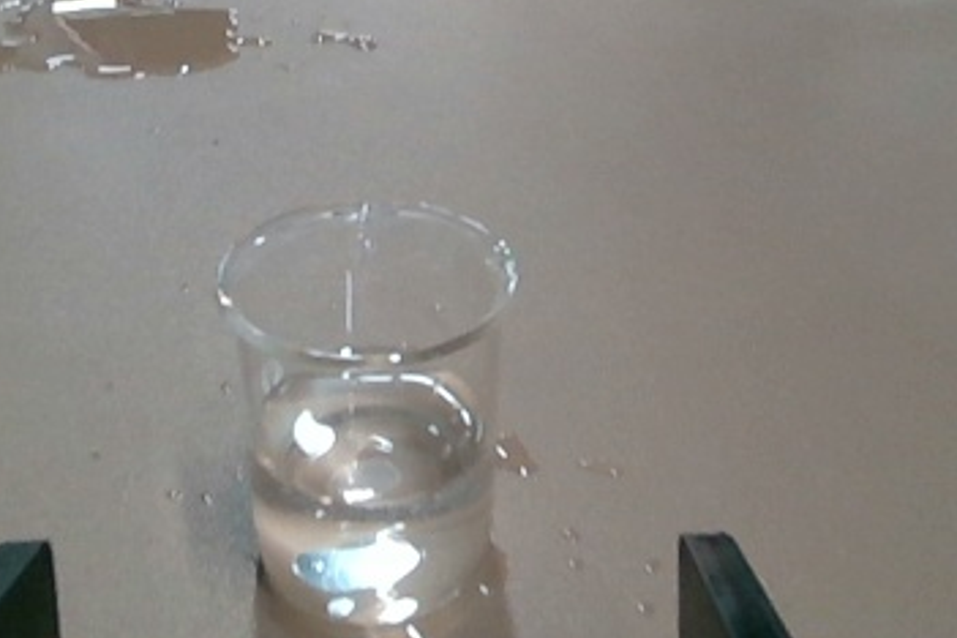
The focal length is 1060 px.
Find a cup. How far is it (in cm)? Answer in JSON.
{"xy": [361, 309], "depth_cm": 27.4}
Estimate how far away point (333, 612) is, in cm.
19.0
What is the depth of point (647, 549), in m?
0.21
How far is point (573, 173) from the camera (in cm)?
34.3
